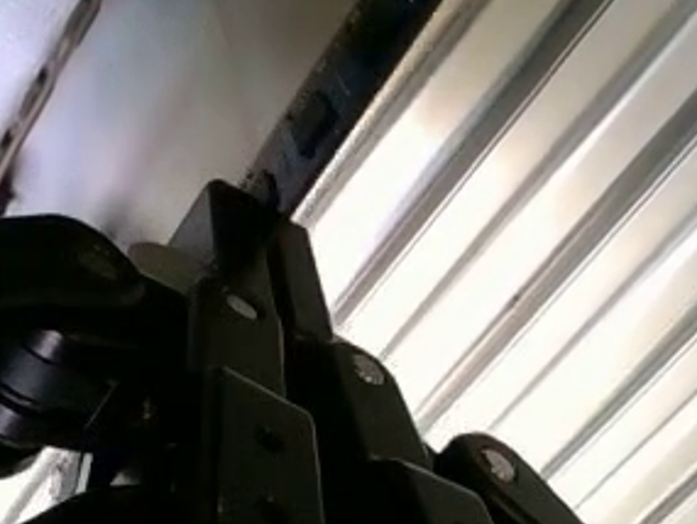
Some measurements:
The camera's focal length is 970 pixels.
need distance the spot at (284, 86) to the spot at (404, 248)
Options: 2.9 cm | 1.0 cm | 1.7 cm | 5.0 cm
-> 5.0 cm
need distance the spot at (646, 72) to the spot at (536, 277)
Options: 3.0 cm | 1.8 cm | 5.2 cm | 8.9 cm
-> 5.2 cm
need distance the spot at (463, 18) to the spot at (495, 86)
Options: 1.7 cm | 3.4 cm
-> 1.7 cm
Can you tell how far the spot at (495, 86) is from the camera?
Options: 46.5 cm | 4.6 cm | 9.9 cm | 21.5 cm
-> 21.5 cm
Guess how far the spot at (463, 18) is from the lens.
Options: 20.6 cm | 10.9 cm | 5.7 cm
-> 20.6 cm
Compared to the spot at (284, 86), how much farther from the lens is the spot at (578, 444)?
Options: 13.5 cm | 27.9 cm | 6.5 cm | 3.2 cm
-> 6.5 cm
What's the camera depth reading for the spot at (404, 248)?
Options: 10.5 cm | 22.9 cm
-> 22.9 cm
